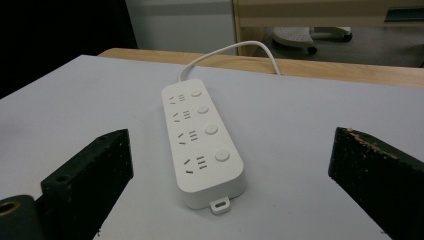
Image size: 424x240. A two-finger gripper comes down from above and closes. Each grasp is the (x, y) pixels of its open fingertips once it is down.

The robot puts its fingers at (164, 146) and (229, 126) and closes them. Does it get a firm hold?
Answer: Yes

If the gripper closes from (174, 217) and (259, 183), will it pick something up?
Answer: No

